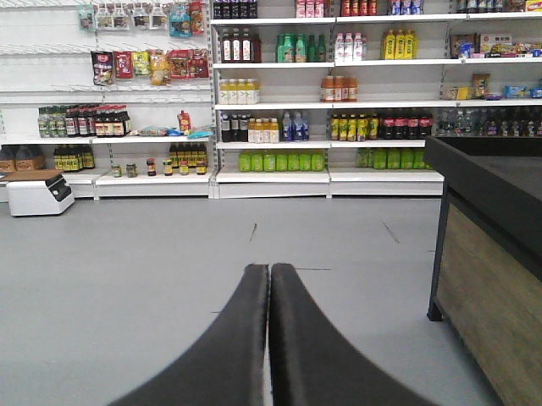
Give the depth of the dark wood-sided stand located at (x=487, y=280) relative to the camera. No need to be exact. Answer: approx. 1.2 m
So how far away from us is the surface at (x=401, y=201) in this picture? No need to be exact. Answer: approx. 3.1 m
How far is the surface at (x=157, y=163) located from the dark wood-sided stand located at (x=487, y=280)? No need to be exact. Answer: approx. 2.8 m
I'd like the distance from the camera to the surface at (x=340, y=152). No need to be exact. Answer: approx. 3.5 m
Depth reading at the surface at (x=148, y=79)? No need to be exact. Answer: approx. 3.4 m
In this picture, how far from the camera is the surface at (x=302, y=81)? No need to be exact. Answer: approx. 3.4 m
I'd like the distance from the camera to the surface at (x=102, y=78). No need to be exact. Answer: approx. 3.3 m
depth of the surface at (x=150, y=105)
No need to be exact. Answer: approx. 3.5 m
